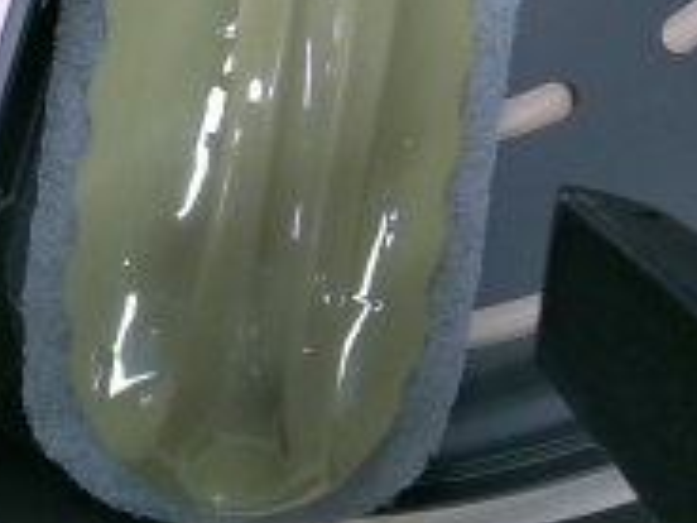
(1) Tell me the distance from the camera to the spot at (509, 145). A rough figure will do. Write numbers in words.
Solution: one hundred seventy-five millimetres
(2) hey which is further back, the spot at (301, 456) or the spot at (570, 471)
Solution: the spot at (570, 471)
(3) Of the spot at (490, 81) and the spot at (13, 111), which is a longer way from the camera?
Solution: the spot at (490, 81)
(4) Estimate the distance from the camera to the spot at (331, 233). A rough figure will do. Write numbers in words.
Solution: one hundred twenty-nine millimetres
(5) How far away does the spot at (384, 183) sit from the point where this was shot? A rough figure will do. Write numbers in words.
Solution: one hundred thirty-six millimetres
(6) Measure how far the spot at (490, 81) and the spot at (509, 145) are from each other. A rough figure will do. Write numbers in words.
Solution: twenty-seven millimetres
